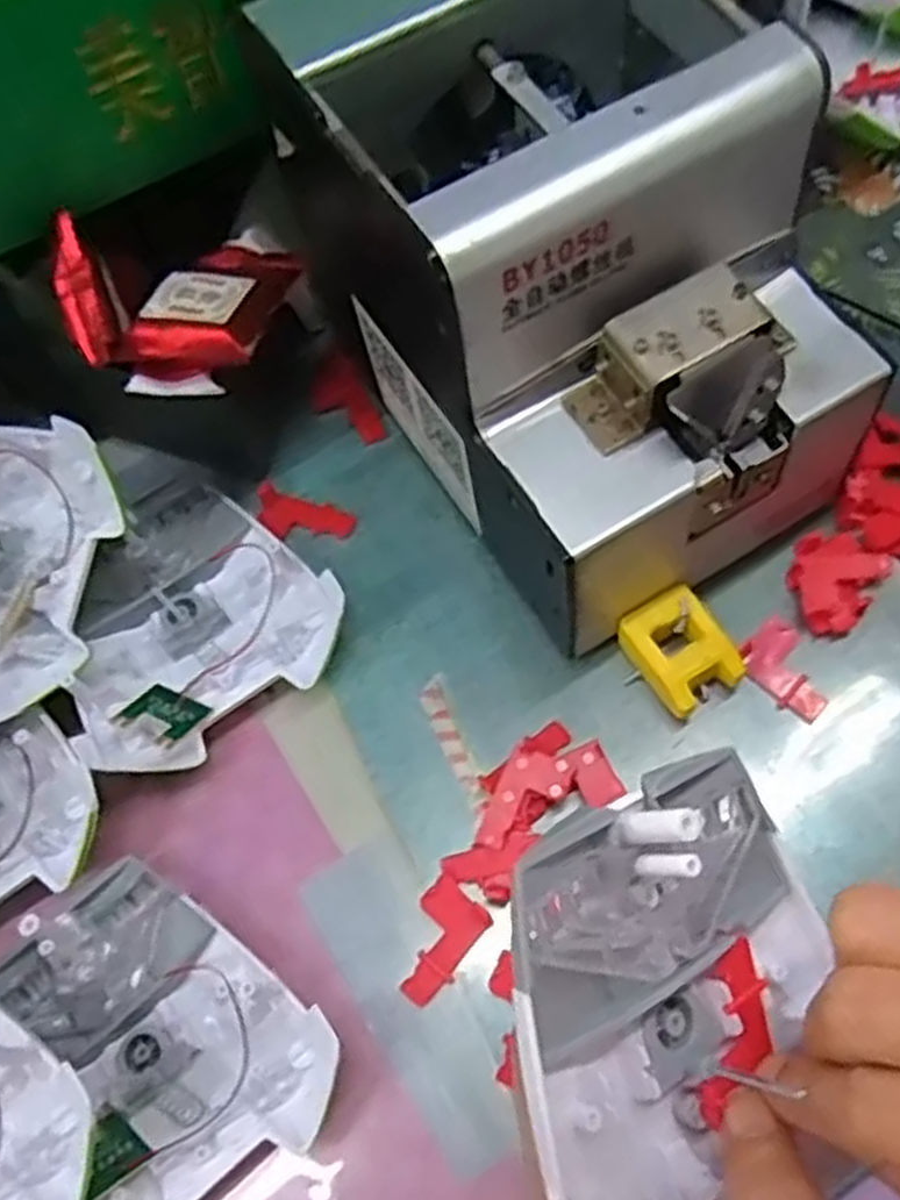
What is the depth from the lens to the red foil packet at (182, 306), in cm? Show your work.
Opposite edges: (54, 230), (302, 276)
True size across the line of sight ≈ 8.6 cm
Size in the image = √((302 - 54)² + (276 - 230)²) = 252 px
Focal length ≈ 930 px
Depth = focal length · true size / size in the image = 930 · 8.6 / 252 = 31.7 cm
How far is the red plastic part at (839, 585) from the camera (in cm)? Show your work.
Opposite edges: (858, 539), (802, 624)
True size across the line of sight ≈ 3.8 cm
Size in the image = √((858 - 802)² + (624 - 539)²) = 102 px
Depth = focal length · true size / size in the image = 930 · 3.8 / 102 = 34.6 cm
